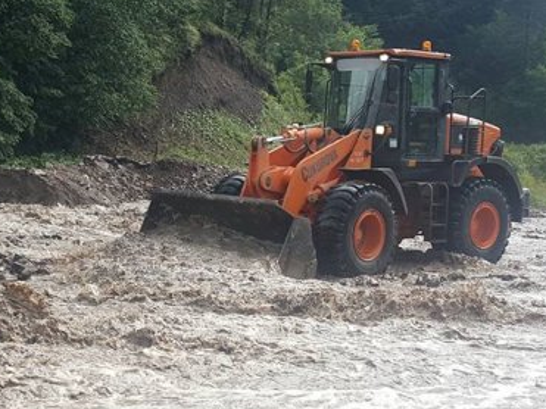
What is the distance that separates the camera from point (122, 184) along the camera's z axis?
2262 centimetres

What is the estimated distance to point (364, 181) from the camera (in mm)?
13481

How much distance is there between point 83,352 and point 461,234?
762 cm

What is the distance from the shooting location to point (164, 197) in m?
13.0

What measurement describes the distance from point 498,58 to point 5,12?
170ft

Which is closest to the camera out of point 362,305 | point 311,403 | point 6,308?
point 311,403

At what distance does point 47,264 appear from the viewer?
1222 cm

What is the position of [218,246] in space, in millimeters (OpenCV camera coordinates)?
(-649, 499, 12309)

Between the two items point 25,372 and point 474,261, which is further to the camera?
point 474,261

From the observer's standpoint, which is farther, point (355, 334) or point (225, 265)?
point (225, 265)

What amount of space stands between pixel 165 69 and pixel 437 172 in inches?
723

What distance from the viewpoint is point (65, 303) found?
1005cm

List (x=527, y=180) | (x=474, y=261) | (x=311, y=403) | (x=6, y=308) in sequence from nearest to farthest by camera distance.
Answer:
1. (x=311, y=403)
2. (x=6, y=308)
3. (x=474, y=261)
4. (x=527, y=180)

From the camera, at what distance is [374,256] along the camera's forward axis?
13167mm

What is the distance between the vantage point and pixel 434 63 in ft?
46.3

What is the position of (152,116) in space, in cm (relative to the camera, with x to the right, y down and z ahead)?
(-352, -256, 3004)

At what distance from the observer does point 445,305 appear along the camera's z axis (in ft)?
35.4

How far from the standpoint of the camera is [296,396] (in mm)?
7721

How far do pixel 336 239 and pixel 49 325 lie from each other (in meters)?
4.49

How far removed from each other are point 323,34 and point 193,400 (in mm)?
38266

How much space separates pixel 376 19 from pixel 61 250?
207 ft

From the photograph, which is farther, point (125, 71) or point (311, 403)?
point (125, 71)

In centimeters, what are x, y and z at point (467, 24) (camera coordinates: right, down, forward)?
(1408, -1309, 7581)
